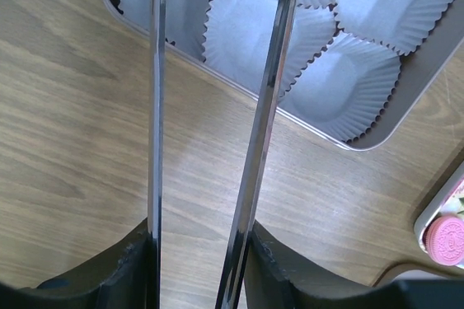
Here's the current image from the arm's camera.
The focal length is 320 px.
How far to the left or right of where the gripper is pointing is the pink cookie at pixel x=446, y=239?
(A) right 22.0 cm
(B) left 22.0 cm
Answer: (A)
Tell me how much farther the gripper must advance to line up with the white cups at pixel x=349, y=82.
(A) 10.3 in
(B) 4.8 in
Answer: (B)
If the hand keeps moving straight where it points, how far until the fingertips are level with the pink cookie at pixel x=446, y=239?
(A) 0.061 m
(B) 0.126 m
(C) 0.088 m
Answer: (A)
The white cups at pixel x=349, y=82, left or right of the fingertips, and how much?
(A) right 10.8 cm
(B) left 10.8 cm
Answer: (A)
